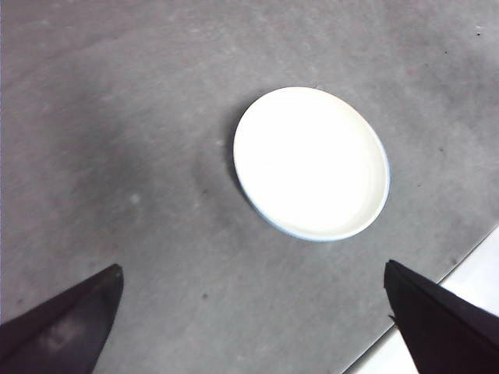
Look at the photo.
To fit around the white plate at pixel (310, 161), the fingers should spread 203 mm.
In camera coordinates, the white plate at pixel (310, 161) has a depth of 459 mm.
